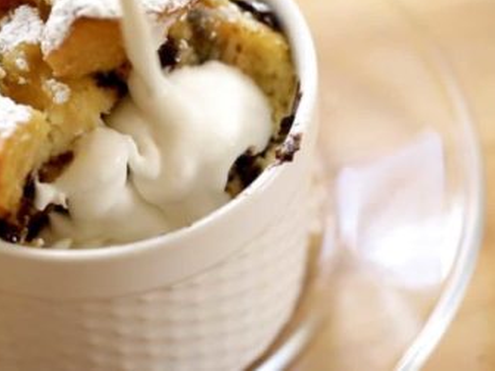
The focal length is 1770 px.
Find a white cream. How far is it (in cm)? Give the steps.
Pixel: (155, 143)
Endpoints: (90, 246), (205, 64)
Span in pixels = √((205 − 90)² + (246 − 64)²) = 215 px
Real span ≈ 4.3 cm
Distance from the camera = focal length × real span ÷ span in pixels = 1770 × 4.3 ÷ 215 = 35.4 cm
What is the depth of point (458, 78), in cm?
44.0
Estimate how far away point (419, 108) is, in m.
0.432
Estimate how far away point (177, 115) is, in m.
0.351
